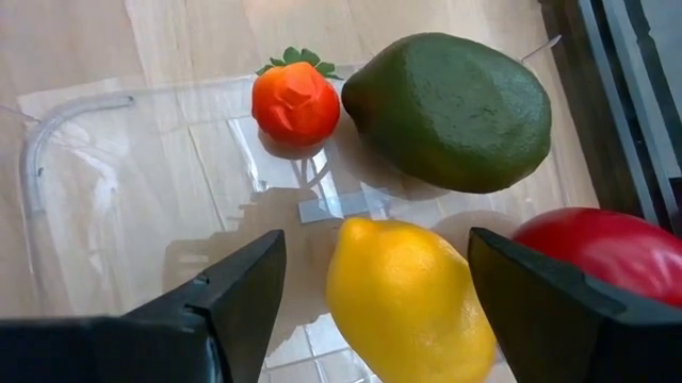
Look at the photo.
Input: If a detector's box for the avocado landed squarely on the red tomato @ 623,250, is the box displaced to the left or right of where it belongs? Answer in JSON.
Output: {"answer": "right"}
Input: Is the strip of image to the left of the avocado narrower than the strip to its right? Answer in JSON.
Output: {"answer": "no"}
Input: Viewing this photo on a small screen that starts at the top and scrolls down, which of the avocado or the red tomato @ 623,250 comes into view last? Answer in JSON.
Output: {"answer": "the red tomato"}
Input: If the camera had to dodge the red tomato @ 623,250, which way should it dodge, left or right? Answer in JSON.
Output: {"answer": "left"}
